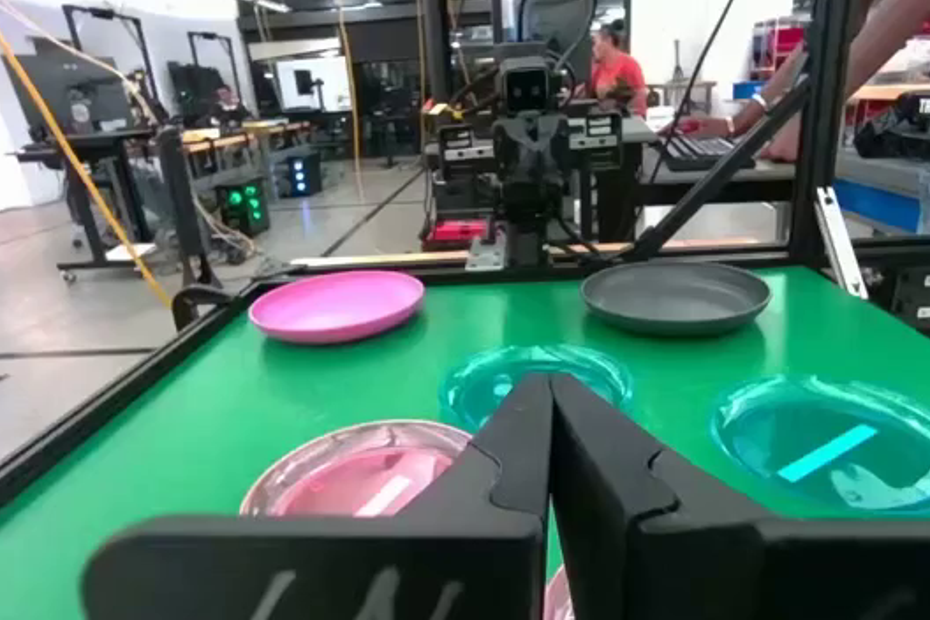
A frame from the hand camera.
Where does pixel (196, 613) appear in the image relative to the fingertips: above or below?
below

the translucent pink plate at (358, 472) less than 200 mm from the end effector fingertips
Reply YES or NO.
NO

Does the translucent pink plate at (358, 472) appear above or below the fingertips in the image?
below

